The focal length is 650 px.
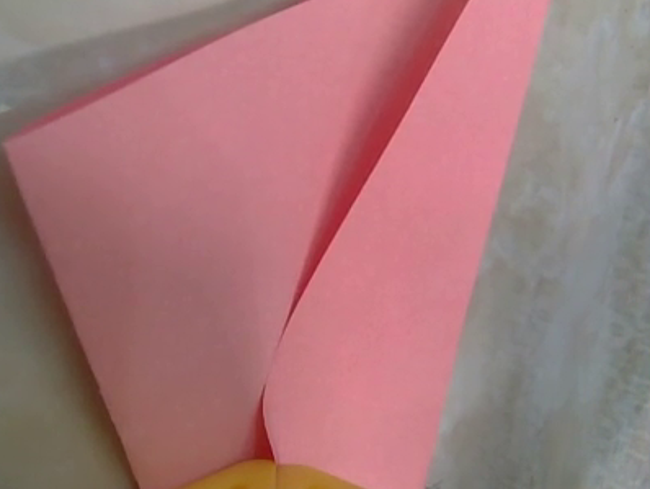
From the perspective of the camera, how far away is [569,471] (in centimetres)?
22.8

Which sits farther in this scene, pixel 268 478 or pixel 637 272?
pixel 637 272

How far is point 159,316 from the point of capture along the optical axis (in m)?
0.072

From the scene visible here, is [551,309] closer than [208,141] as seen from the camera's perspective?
No

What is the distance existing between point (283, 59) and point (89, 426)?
0.049 meters

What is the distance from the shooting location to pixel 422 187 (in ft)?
0.346

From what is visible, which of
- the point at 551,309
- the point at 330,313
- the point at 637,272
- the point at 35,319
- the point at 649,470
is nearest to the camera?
the point at 35,319

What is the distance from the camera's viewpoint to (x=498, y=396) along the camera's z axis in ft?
0.542

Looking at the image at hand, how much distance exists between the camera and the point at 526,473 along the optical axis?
191 mm

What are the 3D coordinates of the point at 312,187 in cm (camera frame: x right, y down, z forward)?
(-0.2, -0.8, 8.7)

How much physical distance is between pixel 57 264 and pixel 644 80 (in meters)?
0.217

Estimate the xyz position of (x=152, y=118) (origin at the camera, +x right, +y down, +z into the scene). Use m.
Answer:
(-0.018, -0.013, 0.068)

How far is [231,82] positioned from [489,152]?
2.36 inches

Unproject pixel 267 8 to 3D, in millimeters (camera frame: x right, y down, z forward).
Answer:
(-7, -30, 82)

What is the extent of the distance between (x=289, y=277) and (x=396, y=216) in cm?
2.3

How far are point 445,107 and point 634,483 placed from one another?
0.956 feet

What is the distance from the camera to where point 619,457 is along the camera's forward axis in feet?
0.945

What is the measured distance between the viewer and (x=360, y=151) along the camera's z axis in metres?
0.093

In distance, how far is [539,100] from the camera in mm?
156

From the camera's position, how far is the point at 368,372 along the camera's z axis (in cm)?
10.4

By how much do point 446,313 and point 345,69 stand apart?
0.051 m

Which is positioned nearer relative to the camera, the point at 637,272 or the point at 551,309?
the point at 551,309

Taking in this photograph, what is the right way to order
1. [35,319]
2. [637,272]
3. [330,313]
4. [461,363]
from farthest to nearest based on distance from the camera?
[637,272] → [461,363] → [330,313] → [35,319]
